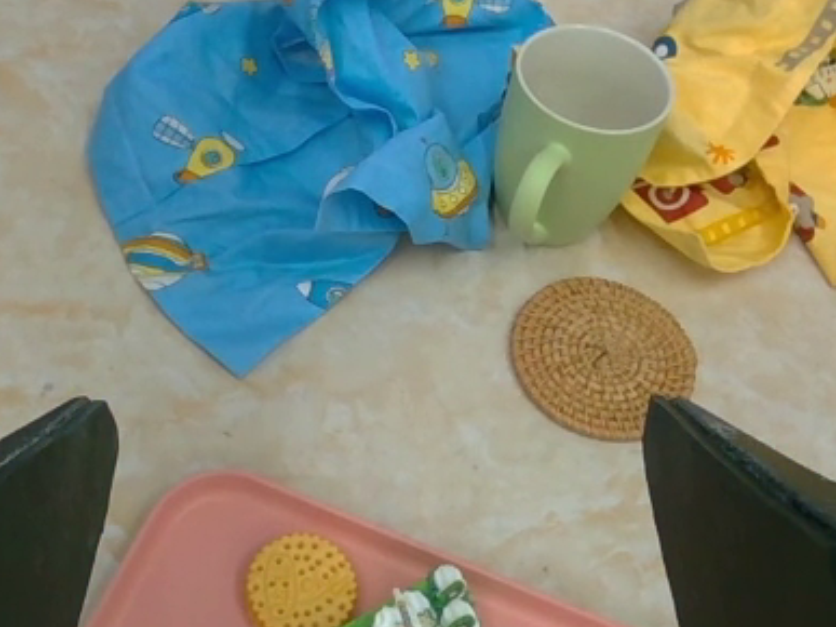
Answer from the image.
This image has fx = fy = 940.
If the fingers spread to 18 cm, is the pale green mug too wide for them?
nope
right or left: to end up in the horizontal centre of the frame, which way does the pale green mug move?
left
In the photo, is the blue cloth near (301,111) right or left of the pale green mug?
left
